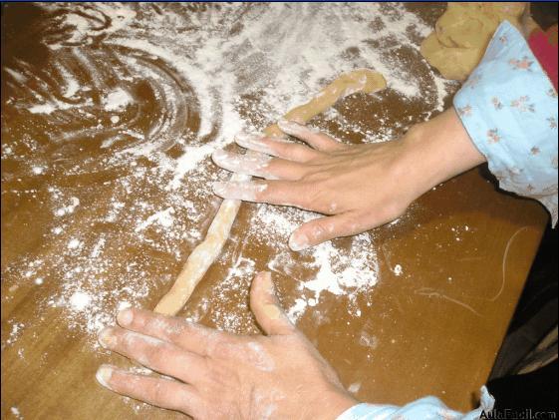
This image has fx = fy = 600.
range offset the spot at [517, 202] behind the spot at [230, 248]: 8.0 cm
measured distance the spot at [230, 248] to the rolled dough rope @ [232, 207]: 3.8 cm
lens-to-rolled dough rope @ [232, 207] distance: 54.2 cm
